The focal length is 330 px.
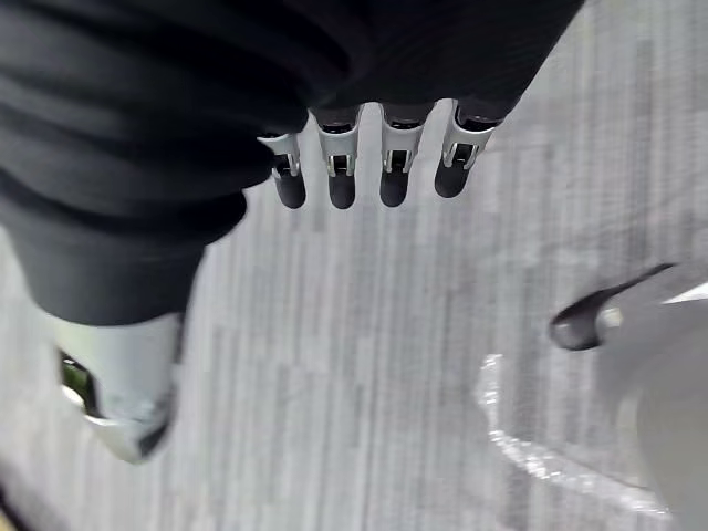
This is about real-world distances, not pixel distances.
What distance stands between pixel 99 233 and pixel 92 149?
24mm

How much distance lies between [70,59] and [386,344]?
0.622 m

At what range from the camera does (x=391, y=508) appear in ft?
2.064

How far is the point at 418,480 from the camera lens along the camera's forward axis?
60.9 centimetres

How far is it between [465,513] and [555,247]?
0.477m

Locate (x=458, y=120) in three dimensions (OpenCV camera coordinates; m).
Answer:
(0.040, -0.055, 0.116)

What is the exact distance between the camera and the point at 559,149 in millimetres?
533

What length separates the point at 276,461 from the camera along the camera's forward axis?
2.385ft

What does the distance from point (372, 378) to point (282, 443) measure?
25.9 centimetres

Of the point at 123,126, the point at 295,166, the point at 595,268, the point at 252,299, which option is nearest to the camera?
the point at 123,126

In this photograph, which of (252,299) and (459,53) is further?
(252,299)

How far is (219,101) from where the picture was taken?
48 millimetres

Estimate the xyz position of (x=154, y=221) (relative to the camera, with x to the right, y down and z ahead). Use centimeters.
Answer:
(-5.0, -1.5, 8.9)

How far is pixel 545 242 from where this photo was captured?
21.05 inches

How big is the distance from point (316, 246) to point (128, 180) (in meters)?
0.618

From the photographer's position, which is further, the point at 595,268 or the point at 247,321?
the point at 247,321

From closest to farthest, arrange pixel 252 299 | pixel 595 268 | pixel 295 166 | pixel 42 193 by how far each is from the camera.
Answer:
pixel 42 193
pixel 295 166
pixel 595 268
pixel 252 299

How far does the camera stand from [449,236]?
0.592 meters

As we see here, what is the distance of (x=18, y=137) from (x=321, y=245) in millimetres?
621

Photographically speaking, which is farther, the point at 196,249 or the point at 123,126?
the point at 196,249

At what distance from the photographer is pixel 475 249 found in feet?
1.891

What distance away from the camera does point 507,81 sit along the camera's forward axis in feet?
0.227

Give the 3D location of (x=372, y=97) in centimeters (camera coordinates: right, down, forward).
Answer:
(0.7, -4.3, 7.9)
